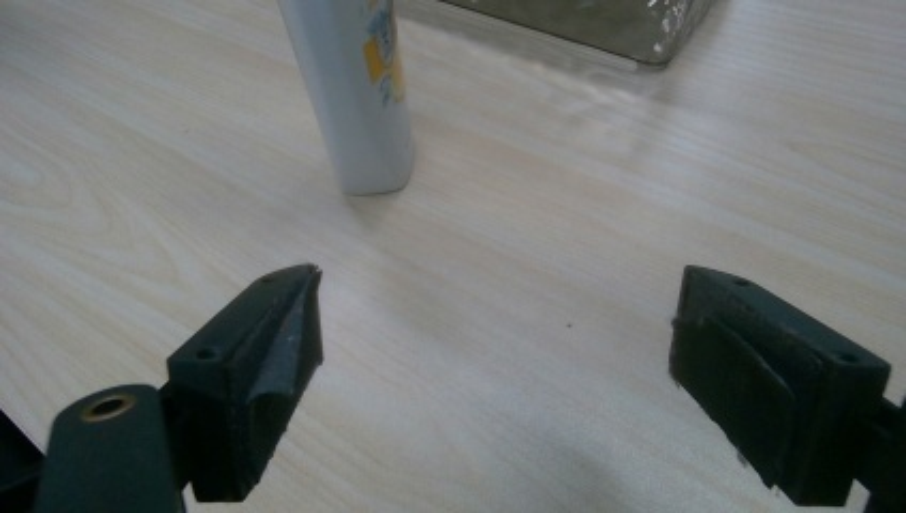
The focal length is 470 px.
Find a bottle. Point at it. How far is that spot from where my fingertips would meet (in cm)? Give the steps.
Where the fingertips would meet: at (488, 283), depth ≈ 11.2 cm
Bottle: at (351, 90), depth ≈ 15.2 cm
Forward = object depth - fingertip depth = 15.2 - 11.2 = 4.0 cm
Right of the fingertips ≈ -4.2 cm
Down from the fingertips ≈ -6.1 cm
Total distance = √(forward² + right² + down²) = √(4.0² + (-4.2)² + (-6.1)²) = 8.4 cm
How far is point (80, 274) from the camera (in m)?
0.180
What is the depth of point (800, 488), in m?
0.068
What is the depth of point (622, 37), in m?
0.234
